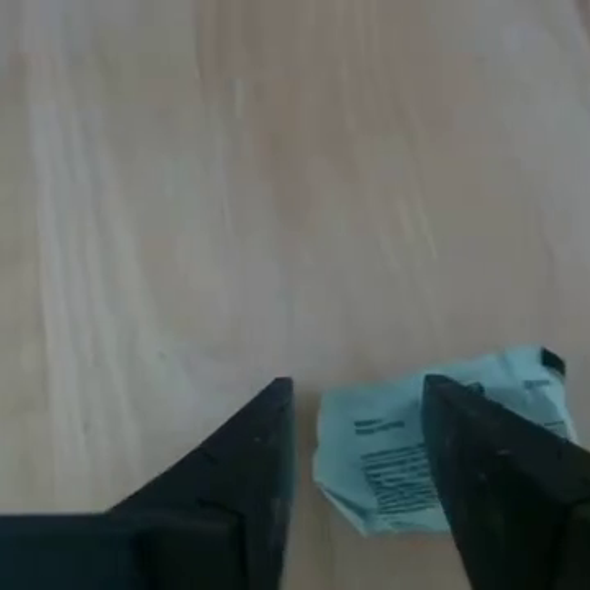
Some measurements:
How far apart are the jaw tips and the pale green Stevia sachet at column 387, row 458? About 0.014 metres straight-line.
